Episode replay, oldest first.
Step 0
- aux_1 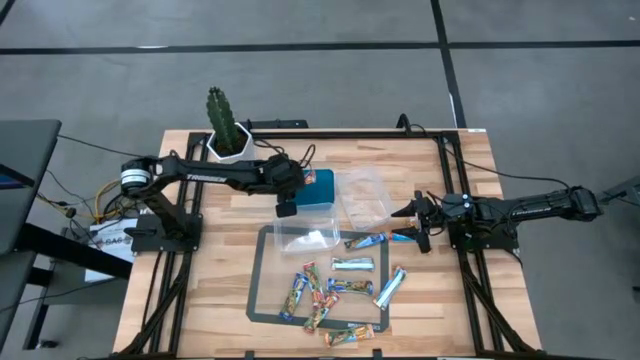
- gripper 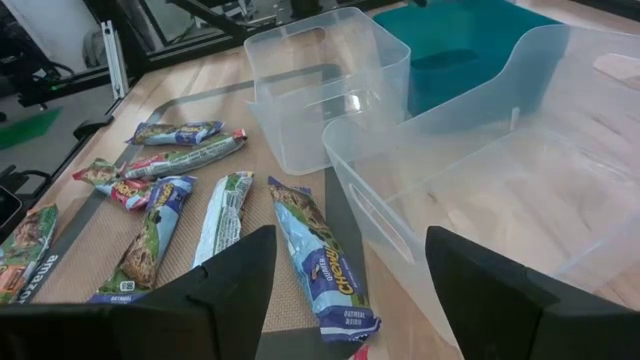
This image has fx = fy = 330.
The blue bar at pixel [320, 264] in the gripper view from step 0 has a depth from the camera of 190mm.
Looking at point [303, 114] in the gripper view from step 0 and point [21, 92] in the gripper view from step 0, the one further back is point [21, 92] in the gripper view from step 0.
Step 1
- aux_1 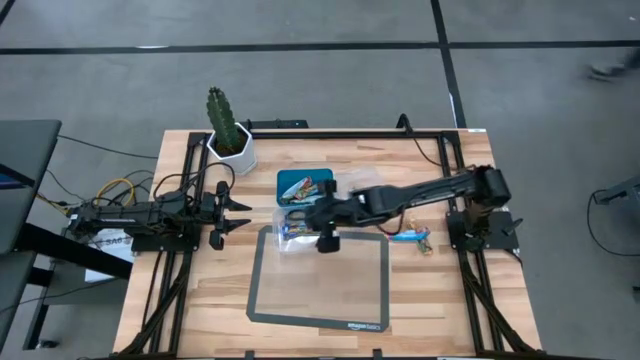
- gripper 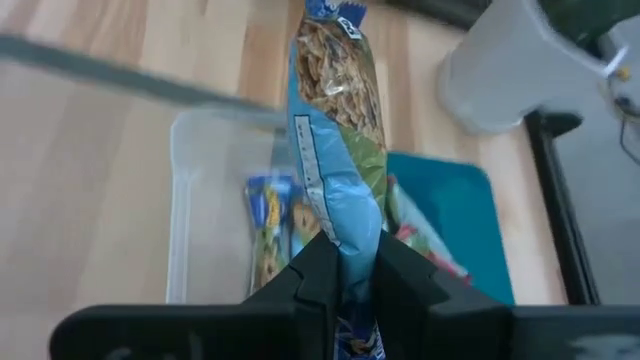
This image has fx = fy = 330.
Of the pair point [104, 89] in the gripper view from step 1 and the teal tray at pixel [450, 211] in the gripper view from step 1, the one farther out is the teal tray at pixel [450, 211] in the gripper view from step 1.
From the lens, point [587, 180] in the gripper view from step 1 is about 1902mm away.
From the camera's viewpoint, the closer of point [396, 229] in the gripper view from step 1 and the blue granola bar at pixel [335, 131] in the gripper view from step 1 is the blue granola bar at pixel [335, 131] in the gripper view from step 1.
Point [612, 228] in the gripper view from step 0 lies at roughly 197mm from the camera.
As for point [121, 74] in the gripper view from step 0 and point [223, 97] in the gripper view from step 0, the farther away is point [121, 74] in the gripper view from step 0.
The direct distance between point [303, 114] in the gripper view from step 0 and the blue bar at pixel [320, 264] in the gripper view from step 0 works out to 124mm.
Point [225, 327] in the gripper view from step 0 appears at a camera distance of 66mm.
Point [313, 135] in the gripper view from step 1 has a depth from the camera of 88mm.
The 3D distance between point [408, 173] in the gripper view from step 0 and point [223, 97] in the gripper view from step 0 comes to 327mm.
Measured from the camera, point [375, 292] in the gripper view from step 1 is 91mm away.
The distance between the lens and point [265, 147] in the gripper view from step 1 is 315mm.
